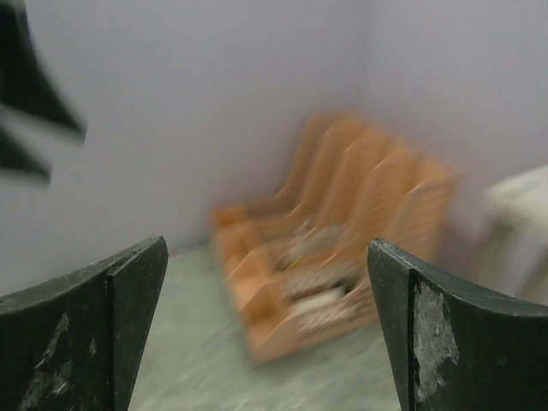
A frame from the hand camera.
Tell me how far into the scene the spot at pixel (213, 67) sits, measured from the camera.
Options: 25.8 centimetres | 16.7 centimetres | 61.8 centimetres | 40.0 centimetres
61.8 centimetres
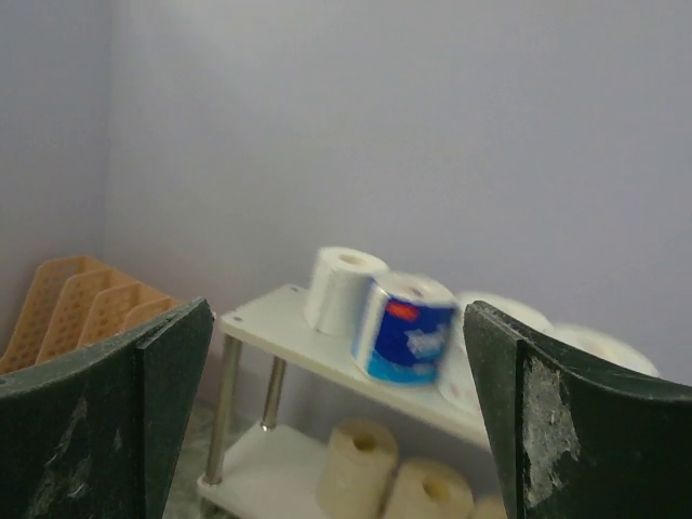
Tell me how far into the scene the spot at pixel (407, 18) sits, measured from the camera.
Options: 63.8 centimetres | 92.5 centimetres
63.8 centimetres
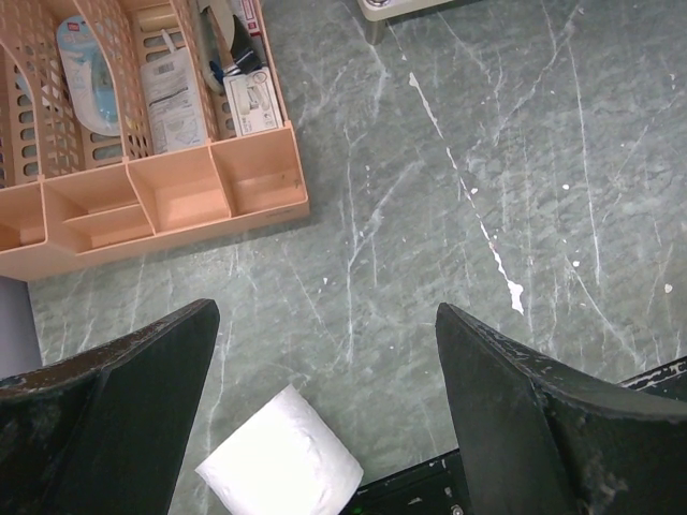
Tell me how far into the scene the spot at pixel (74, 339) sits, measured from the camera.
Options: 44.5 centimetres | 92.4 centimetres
44.5 centimetres
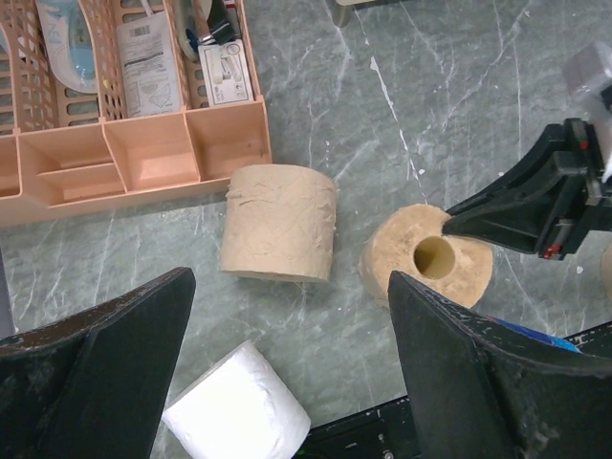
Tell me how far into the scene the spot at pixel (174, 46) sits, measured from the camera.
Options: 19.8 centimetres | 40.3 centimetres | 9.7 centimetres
40.3 centimetres
